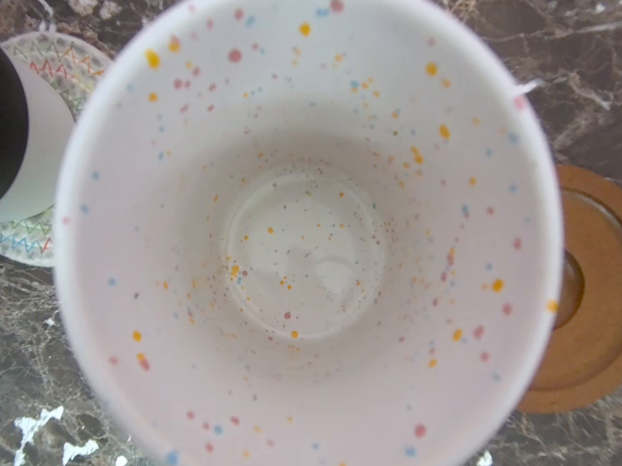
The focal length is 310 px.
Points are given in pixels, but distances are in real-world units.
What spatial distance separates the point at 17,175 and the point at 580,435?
0.283 m

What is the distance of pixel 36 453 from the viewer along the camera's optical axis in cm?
15.3

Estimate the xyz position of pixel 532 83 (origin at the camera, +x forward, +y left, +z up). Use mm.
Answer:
(160, -109, 69)

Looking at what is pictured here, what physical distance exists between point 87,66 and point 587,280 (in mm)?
258

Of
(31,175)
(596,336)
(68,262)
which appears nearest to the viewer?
(68,262)

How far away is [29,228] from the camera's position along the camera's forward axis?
0.149 meters

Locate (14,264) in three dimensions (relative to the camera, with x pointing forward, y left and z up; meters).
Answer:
(0.155, 0.155, -0.015)

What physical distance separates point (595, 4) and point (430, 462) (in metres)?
0.213

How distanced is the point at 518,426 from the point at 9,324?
10.59 inches

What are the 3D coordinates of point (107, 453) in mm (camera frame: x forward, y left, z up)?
(154, 108, -109)

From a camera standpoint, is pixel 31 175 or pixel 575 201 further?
pixel 575 201

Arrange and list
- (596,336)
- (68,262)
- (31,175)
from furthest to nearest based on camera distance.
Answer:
(596,336), (31,175), (68,262)

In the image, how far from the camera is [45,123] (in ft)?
0.423

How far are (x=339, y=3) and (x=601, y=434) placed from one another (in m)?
0.220

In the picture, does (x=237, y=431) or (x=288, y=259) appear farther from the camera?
(x=288, y=259)

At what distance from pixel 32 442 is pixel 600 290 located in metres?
0.295

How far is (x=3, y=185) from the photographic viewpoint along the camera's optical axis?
0.382ft

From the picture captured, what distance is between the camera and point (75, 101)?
0.494 ft

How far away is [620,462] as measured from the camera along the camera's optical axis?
15.7 centimetres

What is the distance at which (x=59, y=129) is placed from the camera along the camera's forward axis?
0.453ft

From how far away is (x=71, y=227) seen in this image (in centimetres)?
5.2

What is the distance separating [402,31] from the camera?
59 mm

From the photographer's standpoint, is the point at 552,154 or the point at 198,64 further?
the point at 552,154
